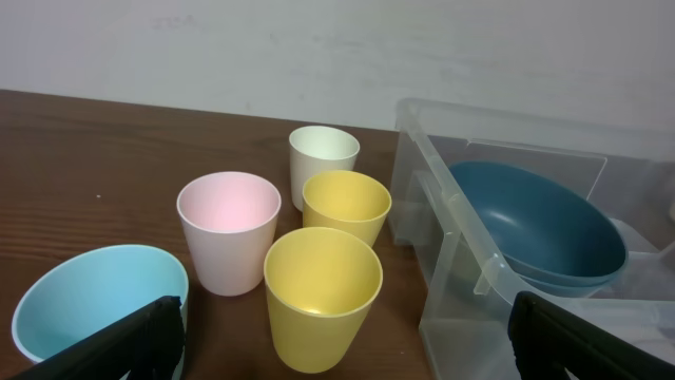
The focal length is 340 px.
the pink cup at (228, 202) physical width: 6.2 cm.
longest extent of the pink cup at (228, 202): 10.0 cm.
